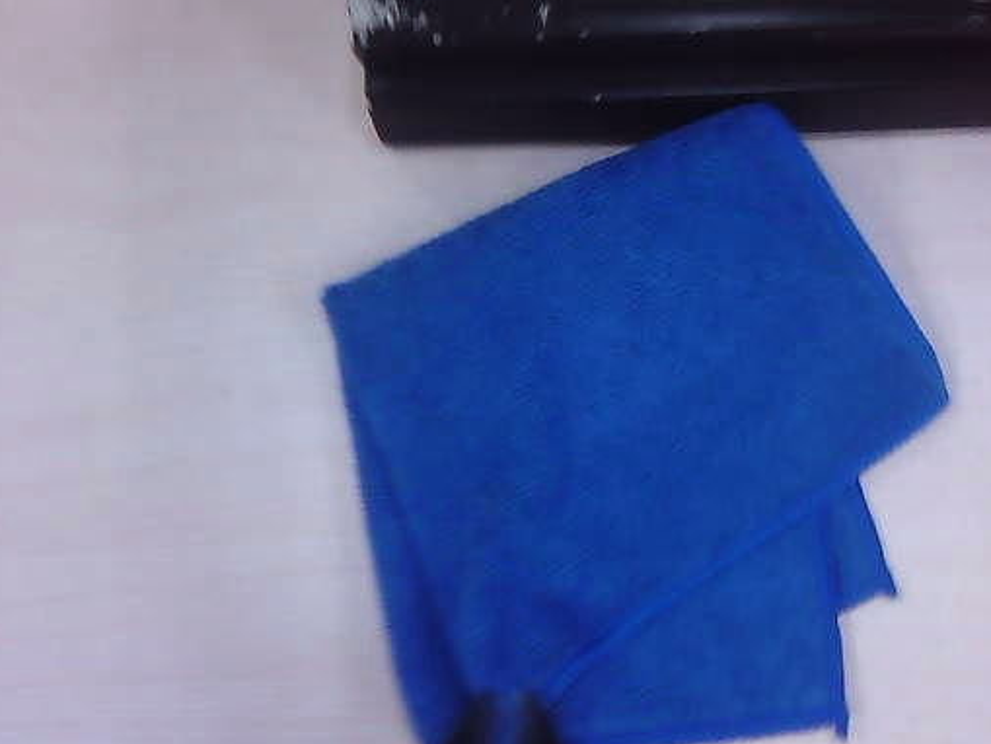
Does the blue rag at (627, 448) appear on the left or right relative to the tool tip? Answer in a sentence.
Relative to the end effector, the blue rag at (627, 448) falls on the right.
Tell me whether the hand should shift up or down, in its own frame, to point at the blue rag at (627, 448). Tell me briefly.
You'd move down.
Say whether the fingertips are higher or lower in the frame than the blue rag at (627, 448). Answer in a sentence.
The fingertips are lower in the frame.
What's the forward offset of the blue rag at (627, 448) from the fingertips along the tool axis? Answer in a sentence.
Projected onto the approach axis, the distance from the fingertips to the blue rag at (627, 448) comes to 16.3 centimeters.
